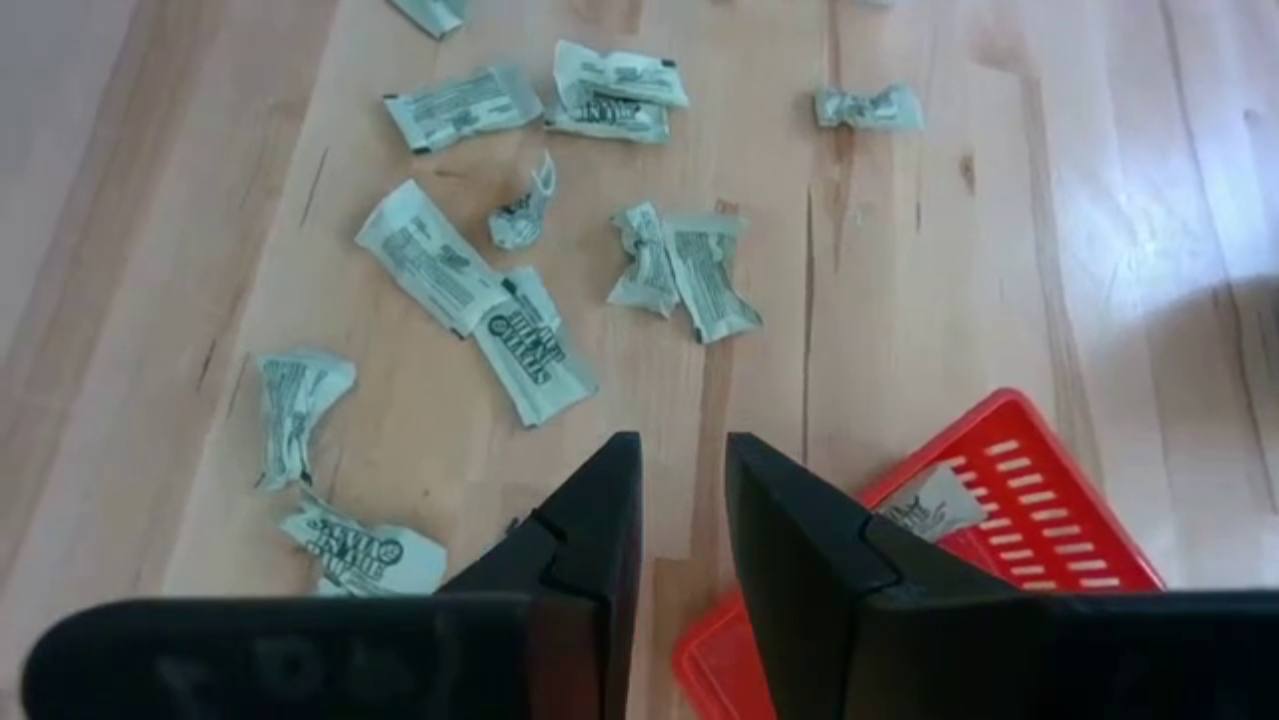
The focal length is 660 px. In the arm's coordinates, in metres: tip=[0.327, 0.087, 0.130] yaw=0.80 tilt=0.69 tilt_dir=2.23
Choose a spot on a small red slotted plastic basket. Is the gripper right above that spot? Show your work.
Small red slotted plastic basket: at (1050, 541)
Going straight down, the gripper lands at: (619, 524)
Gap right in the picture ≈ 0.156 m
Gap up in the picture ≈ -0.006 m
Picture right, in the arm's axes = (cos(yaw), sin(yaw)) = (cos(0.80), sin(0.80)) = (0.697, 0.717)
Picture up, in the arm's axes = (-sin(yaw), cos(yaw)) = (-0.717, 0.697)
Move = gap right × picture right + gap up × picture up = 0.156 × (0.697, 0.717) + (-0.006) × (-0.717, 0.697) = (0.113, 0.108) m
Target = tip + move = (0.327, 0.087) + (0.113, 0.108) = (0.440, 0.195) m
Distance to move = √(0.113² + 0.108²) = 0.156 m
Lined up (within 0.02 m)? 0.156 ≥ 0.02, so no
